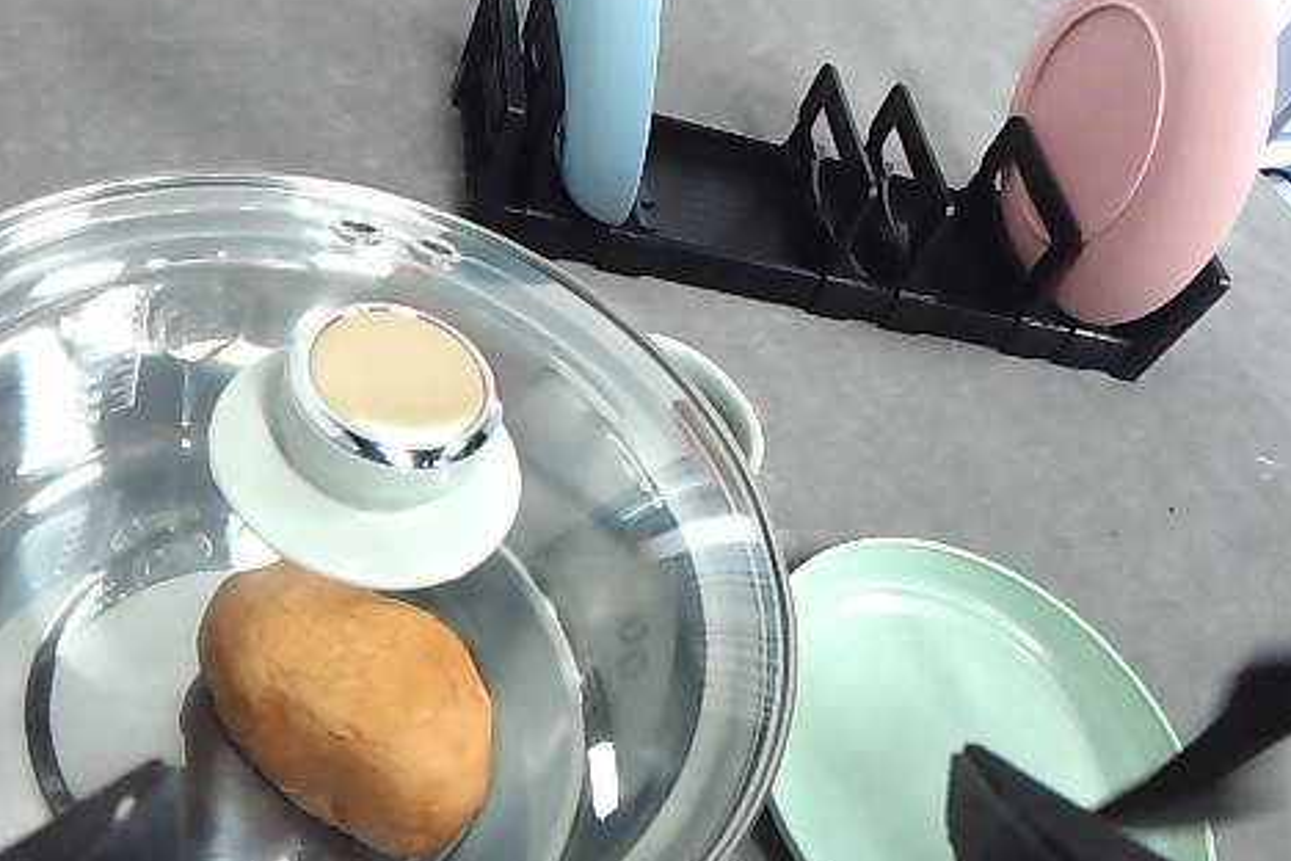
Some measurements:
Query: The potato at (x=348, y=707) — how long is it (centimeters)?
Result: 9.2
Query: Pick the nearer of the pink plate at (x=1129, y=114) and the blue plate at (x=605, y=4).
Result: blue plate
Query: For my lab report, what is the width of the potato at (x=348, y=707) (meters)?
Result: 0.061
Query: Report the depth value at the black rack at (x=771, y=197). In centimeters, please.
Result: 71.0
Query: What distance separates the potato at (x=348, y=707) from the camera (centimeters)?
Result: 32.6
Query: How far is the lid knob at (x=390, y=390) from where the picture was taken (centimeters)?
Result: 26.7
